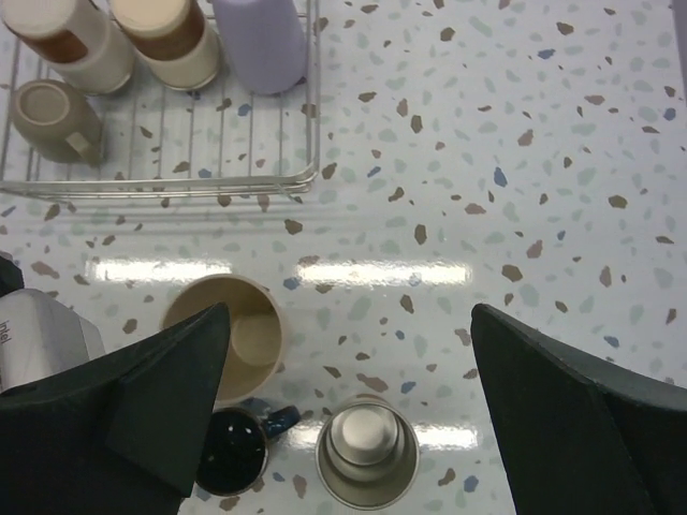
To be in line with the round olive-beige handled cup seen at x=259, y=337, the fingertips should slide 8.8 centimeters left.
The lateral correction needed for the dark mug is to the left.
